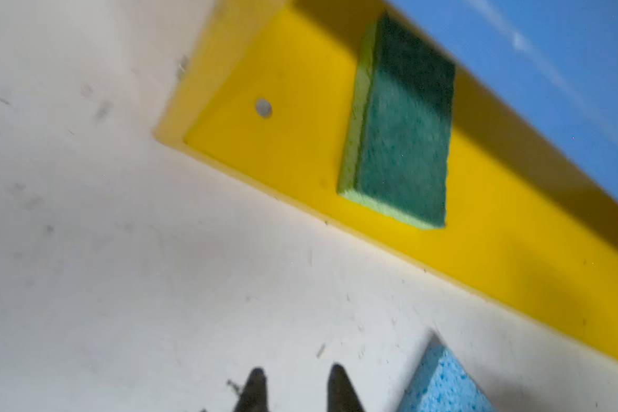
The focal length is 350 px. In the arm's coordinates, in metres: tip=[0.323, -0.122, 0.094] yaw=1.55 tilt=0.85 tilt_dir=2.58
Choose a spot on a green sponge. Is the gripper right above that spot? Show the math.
Green sponge: pixel (394, 168)
Where the gripper would land: (199, 336)
Error right in the image: about 0.098 m
Error up in the image: about 0.080 m
Image right, in the arm's axes = (cos(yaw), sin(yaw)) = (cos(1.55), sin(1.55)) = (0.021, 1.000)
Image up, in the arm's axes = (-sin(yaw), cos(yaw)) = (-1.000, 0.021)
Move = error right * image right + error up * image up = 0.098 * (0.021, 1.000) + 0.080 * (-1.000, 0.021) = (-0.078, 0.100) m
New position = tip + move = (0.323, -0.122) + (-0.078, 0.100) = (0.245, -0.022) m
Distance to move = sqrt((-0.078)^2 + 0.100^2) = 0.127 m
Lined up (within 0.02 m)? 0.127 >= 0.02, so no
